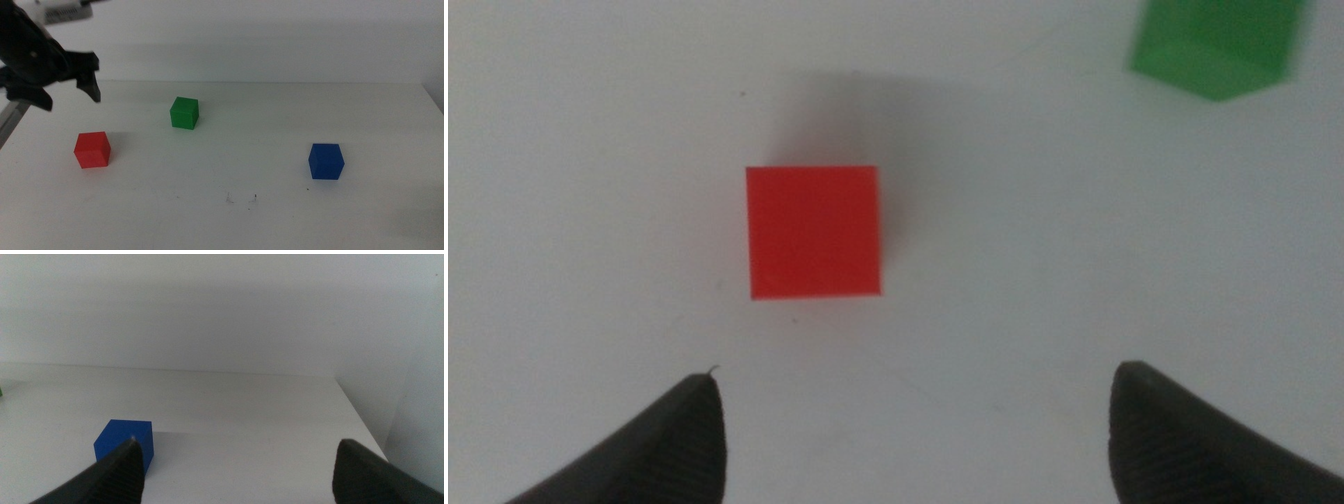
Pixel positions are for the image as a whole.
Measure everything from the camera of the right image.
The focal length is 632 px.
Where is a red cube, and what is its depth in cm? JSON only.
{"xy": [813, 230], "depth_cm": 23.9}
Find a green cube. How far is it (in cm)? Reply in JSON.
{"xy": [1218, 41], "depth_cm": 26.1}
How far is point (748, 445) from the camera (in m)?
0.29
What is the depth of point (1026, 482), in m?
0.31
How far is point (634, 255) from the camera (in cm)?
28.0
